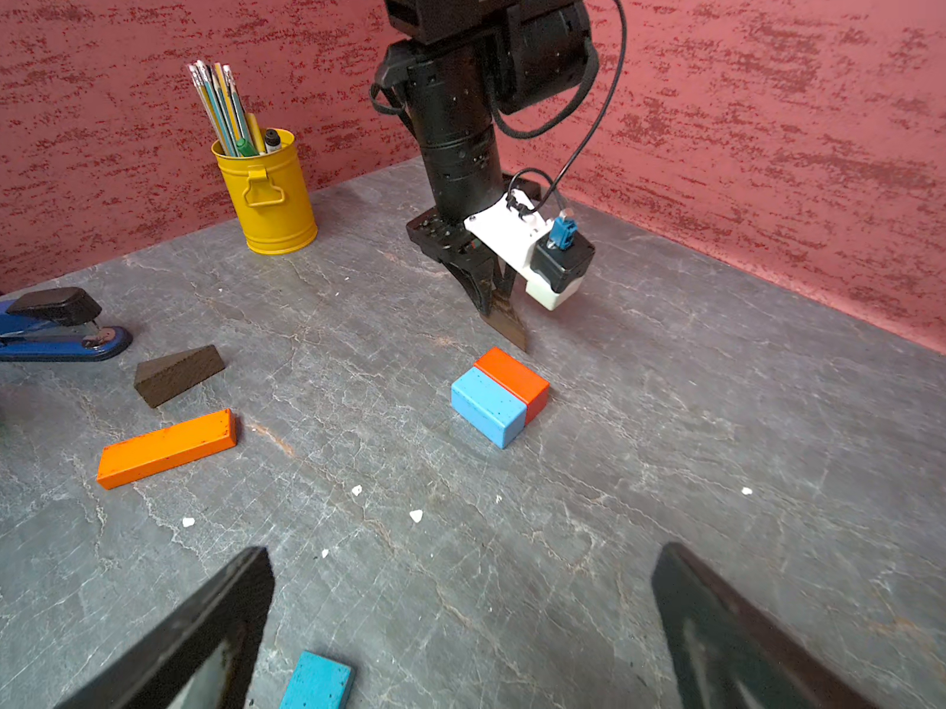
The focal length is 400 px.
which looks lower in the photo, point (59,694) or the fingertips Point (59,694).
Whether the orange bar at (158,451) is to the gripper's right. No.
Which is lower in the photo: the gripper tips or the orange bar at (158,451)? The gripper tips.
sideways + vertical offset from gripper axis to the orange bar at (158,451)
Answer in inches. left 9.0, down 4.4
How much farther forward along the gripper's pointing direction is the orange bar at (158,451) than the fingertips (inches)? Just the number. 6.7
